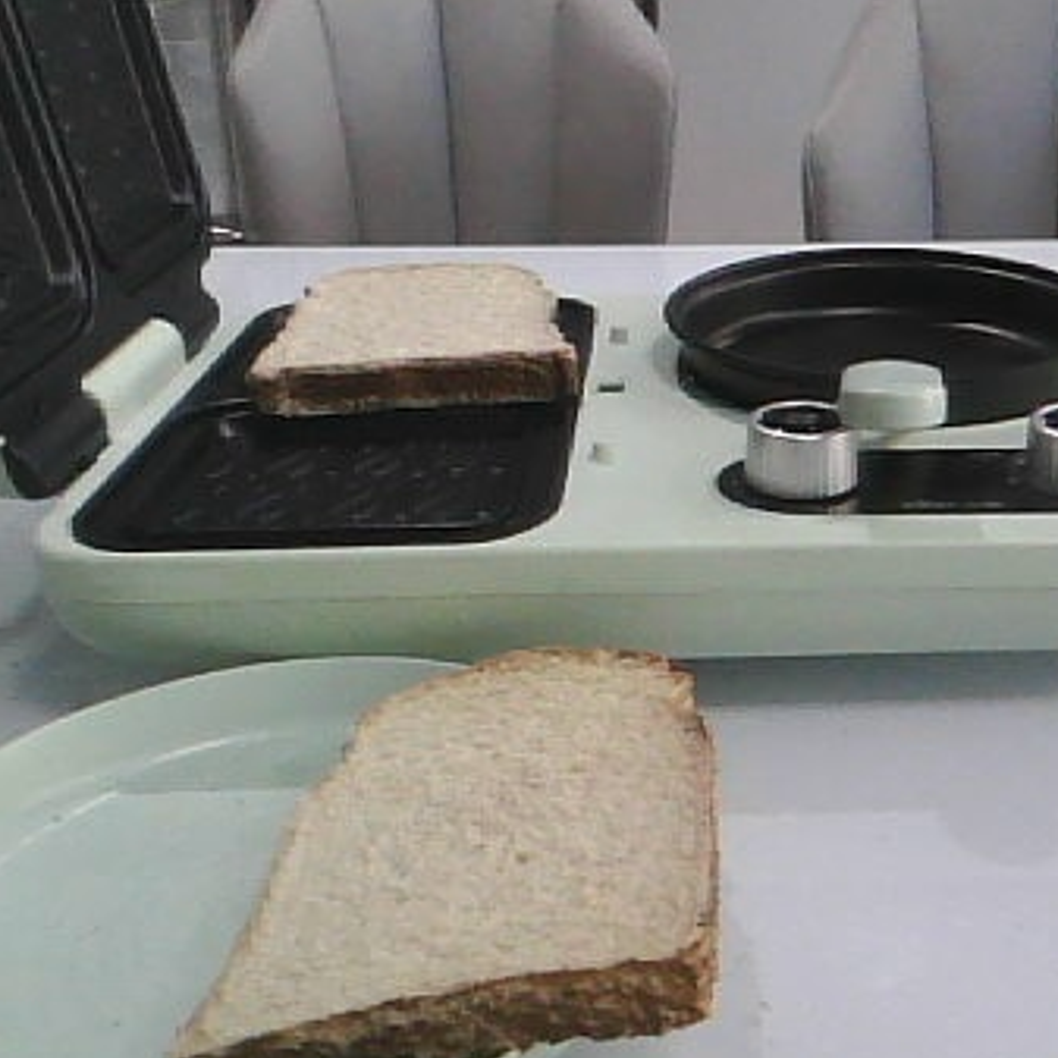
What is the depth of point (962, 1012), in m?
0.34
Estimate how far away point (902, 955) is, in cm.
35.9
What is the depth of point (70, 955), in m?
0.35
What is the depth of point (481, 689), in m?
0.41
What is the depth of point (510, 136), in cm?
180.2
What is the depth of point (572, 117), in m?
1.78
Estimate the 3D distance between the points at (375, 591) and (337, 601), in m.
0.01
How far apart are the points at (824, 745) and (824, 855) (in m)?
0.05
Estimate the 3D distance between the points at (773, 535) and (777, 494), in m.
0.02
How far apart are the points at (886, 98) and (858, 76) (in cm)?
3.1
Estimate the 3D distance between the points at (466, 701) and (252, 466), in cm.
14.8
